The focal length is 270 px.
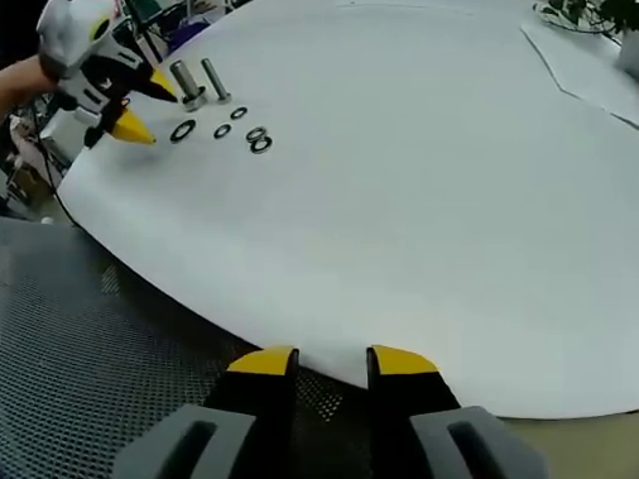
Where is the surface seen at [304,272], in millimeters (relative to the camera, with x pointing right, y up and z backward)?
(-8, -19, -150)

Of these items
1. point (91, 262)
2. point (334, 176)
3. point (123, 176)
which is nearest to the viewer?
point (334, 176)

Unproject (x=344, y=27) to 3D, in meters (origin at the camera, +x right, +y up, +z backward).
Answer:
(0.039, 0.329, -0.315)

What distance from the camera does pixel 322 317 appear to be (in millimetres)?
136

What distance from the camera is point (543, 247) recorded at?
12.1cm

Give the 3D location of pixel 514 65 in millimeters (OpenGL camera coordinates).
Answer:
(244, 214, -208)

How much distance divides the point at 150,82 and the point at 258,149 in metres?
0.170

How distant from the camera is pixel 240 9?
62.0 cm

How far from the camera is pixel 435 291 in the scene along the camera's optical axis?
0.129 metres

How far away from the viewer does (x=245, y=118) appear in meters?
0.237

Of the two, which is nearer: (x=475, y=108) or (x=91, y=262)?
(x=475, y=108)

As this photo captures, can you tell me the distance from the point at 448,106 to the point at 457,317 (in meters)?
0.174

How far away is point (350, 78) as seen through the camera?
232 mm

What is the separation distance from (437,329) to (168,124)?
1.187 ft

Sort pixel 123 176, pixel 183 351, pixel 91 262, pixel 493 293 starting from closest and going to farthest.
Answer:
pixel 493 293
pixel 183 351
pixel 91 262
pixel 123 176

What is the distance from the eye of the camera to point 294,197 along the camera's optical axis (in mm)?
176

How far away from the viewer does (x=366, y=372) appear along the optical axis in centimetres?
11.8

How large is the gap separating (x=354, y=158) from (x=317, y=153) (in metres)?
0.029

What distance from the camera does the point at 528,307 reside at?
0.110 metres

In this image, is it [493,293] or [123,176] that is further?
[123,176]

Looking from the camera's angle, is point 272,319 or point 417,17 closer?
point 272,319

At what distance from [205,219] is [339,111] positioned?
0.142 meters

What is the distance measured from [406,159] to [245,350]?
0.521 feet
